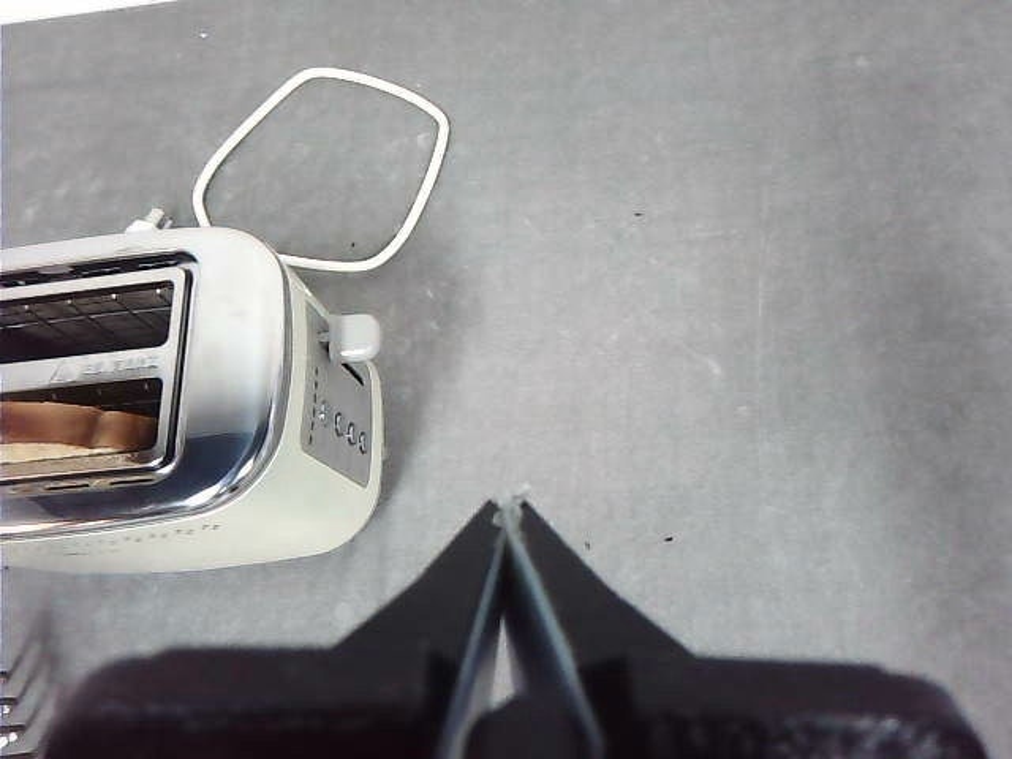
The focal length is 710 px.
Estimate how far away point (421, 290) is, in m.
0.547
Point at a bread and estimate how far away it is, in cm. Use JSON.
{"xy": [73, 427], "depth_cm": 30.8}
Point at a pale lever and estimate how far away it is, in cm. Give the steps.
Position in the image: (353, 337)
Endpoints: (320, 339), (380, 339)
Span in the image = 380 − 320 = 60 px
Physical span ≈ 3.2 cm
Depth = focal length × physical span ÷ span in the image = 710 × 3.2 ÷ 60 = 37.9 cm
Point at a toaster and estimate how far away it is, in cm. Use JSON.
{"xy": [237, 460], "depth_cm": 32.6}
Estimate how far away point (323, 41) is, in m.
0.645
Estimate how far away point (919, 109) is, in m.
0.548
